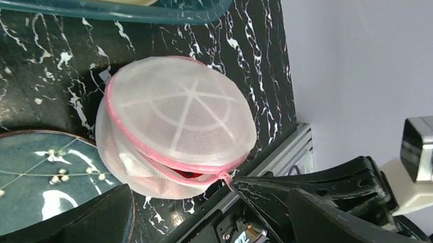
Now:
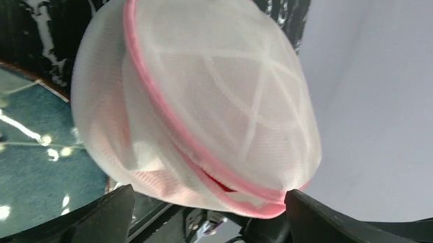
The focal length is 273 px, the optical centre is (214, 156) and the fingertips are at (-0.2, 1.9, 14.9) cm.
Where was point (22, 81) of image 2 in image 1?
[70, 139]
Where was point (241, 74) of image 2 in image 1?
[172, 105]
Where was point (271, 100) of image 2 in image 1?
[196, 115]
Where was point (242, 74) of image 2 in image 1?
[173, 105]
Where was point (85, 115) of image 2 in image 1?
[103, 150]
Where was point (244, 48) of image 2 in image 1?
[176, 91]
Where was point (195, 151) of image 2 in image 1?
[144, 149]
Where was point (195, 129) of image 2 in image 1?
[142, 138]
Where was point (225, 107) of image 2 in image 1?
[161, 124]
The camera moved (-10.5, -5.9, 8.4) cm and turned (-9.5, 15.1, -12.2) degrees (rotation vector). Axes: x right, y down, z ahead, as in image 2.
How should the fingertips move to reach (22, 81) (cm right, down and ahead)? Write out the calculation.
Same point in image 1: (70, 139)
Lens distortion: small
Corrected for the turn = (70, 139) rotated by (9.5, -15.1, 12.2) degrees = (-33, 37)
Disparity in x = -33 - 22 = -55 px
Pixels from centre = -33 - 214 = -247 px
Depth = (focal length × move right - pixels from centre × move ahead) / disparity = (273 × (-10.5) - (-247) × 8.4) / (-55) = (-2866.5 - (-2074.8)) / (-55) = -791.7 / (-55) = 14.4 cm
Right of the camera ≈ -10.2 cm
Down from the camera ≈ -4.1 cm
From the fingertips = (right, down, depth) - fingertips = (-10.2, -4.1, 14.4) - (-0.2, 1.9, 14.9) = (-10.0, -6.0, -0.5) cm
Would closing now pinch that exact spot? no
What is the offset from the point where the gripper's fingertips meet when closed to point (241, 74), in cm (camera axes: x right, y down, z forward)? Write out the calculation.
Same point in image 1: (172, 105)
Lens distortion: small
Corrected for the turn = (172, 105) rotated by (9.5, -15.1, 12.2) degrees = (108, 33)
Disparity in x = 108 - 241 = -133 px
Pixels from centre = 108 - 214 = -106 px
Depth = (focal length × move right - pixels from centre × move ahead) / disparity = (273 × (-10.5) - (-106) × 8.4) / (-133) = (-2866.5 - (-890.4)) / (-133) = -1976.1 / (-133) = 14.9 cm
Right of the camera = (x - centre x) × depth / focal length = (241 - 214) × 14.9 / 273 = 1.5 cm
Down from the camera = (y - centre y) × depth / focal length = (74 - 156) × 14.9 / 273 = -4.5 cm
From the fingertips = (right, down, depth) - fingertips = (1.5, -4.5, 14.9) - (-0.2, 1.9, 14.9) = (1.7, -6.4, 0.0) cm
Would closing now pinch that exact spot? no
